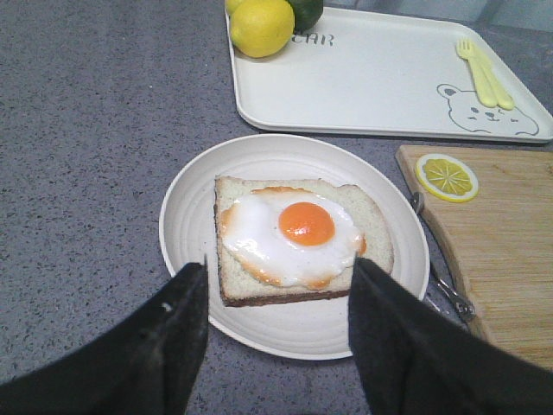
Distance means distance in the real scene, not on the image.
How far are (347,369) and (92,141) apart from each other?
276 millimetres

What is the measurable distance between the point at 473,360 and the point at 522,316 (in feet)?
0.938

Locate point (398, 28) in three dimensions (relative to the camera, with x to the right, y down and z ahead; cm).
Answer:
(17.9, -23.6, 63.0)

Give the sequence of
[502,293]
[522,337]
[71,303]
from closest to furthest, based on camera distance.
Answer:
[71,303] → [522,337] → [502,293]

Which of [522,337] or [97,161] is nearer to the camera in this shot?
[522,337]

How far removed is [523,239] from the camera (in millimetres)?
360

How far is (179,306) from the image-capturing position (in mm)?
89

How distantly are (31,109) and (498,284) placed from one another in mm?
418

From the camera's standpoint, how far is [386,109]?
48.1cm

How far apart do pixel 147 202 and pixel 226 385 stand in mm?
152

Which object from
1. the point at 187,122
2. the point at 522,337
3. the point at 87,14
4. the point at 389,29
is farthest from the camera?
the point at 389,29

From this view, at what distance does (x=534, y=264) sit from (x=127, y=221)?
0.323 meters

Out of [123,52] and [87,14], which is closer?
[123,52]

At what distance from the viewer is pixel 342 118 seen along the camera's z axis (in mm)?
455

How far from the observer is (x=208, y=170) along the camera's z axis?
34.9 cm

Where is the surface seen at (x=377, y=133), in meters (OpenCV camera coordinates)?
(0.104, -0.057, 0.440)

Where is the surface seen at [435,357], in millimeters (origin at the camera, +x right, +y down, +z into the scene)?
(27, 28, 71)

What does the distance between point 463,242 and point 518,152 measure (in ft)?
0.525

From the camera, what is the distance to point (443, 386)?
6.8 centimetres

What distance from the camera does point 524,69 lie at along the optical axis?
61.4cm

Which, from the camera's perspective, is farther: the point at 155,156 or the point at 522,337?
the point at 155,156

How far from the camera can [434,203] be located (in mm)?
371

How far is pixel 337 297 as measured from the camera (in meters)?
0.306
